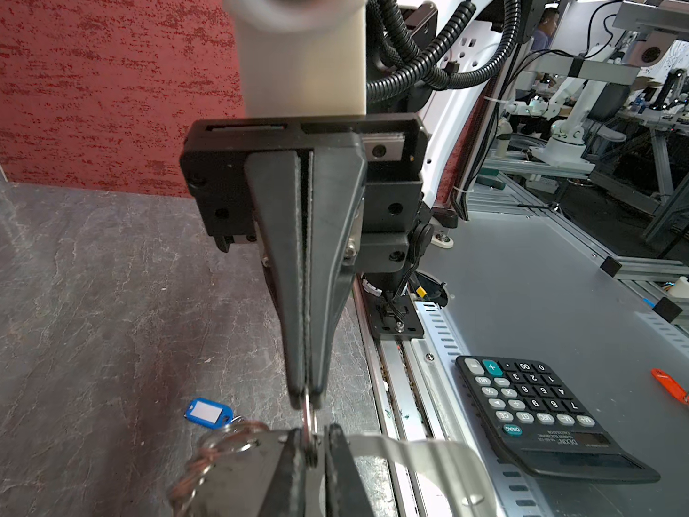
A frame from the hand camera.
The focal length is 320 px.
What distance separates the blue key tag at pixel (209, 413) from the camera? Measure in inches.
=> 11.7 in
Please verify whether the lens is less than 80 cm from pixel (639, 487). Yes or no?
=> yes
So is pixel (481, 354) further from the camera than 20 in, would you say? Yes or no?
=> no
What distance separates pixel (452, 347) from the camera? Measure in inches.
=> 16.8 in
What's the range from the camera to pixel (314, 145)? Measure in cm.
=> 11.8 cm
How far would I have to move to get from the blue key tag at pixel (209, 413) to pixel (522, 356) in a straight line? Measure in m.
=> 0.391 m
